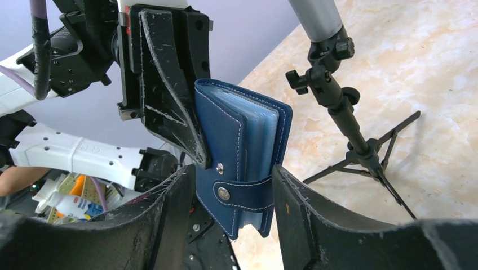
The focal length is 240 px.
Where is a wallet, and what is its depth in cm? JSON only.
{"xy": [244, 118], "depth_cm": 13.7}
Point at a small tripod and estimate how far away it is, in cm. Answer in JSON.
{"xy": [336, 98], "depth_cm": 21.4}
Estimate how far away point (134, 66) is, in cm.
19.4
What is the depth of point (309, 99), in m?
0.492
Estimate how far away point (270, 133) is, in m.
0.145
